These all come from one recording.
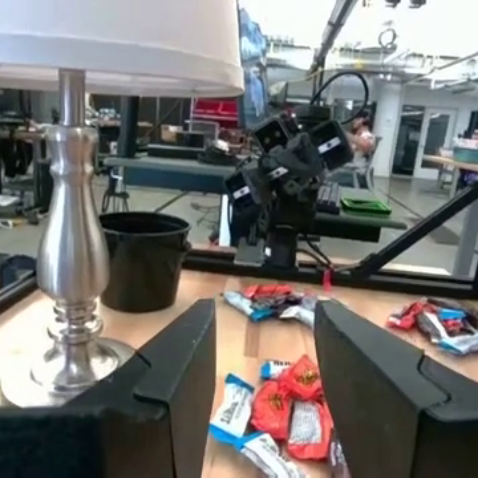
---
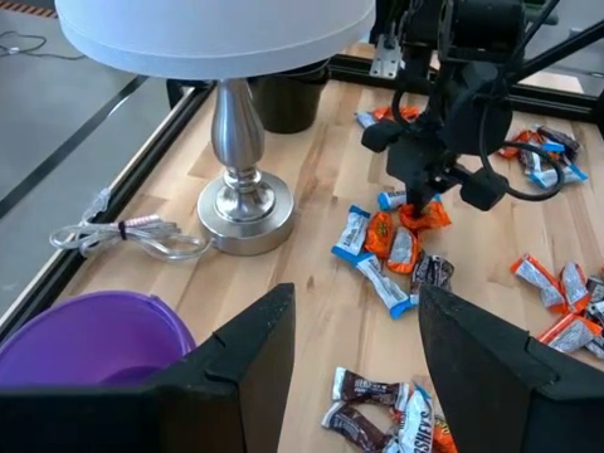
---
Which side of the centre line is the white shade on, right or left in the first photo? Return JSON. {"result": "left"}
